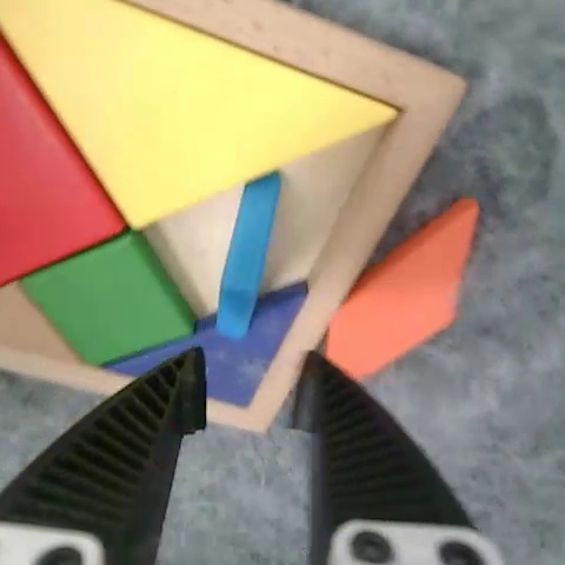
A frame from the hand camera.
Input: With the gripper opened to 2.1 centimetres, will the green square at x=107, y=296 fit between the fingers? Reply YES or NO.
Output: NO
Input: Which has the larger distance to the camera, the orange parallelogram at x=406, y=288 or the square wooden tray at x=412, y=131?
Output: The orange parallelogram
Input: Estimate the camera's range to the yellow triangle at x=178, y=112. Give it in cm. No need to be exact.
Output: Around 12 centimetres
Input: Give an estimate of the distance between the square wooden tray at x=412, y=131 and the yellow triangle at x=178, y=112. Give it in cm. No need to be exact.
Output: Around 5 centimetres
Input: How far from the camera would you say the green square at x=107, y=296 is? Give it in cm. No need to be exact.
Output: Around 15 centimetres
